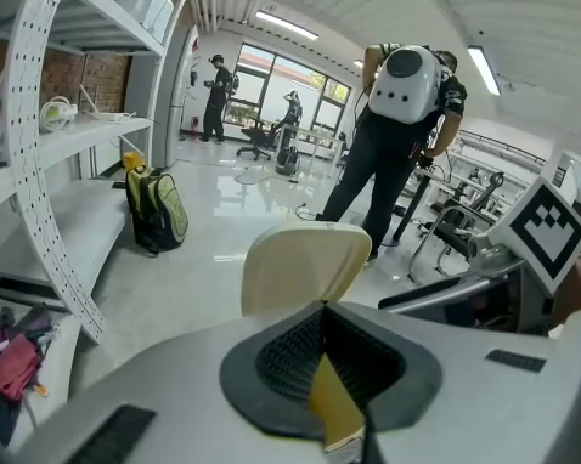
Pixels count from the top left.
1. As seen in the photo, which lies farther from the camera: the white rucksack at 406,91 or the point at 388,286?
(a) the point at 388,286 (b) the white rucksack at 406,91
(a)
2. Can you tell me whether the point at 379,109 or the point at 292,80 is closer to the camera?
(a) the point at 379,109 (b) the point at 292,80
(a)
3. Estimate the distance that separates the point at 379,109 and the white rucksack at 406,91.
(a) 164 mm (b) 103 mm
(a)
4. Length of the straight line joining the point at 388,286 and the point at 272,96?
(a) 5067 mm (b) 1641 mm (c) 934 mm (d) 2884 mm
(a)
